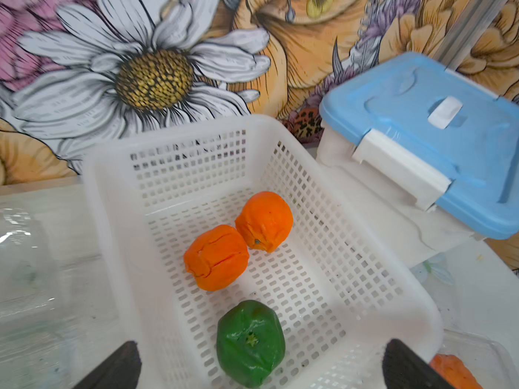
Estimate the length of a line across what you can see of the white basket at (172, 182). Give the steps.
Physical size: about 27.4 cm
Edge pixels: (124, 322), (392, 252)
Size in the image = sqrt((392 - 124)^2 + (322 - 252)^2) = 277 px
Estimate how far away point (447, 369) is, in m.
0.27
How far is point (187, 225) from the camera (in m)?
0.36
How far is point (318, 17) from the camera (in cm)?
37.3
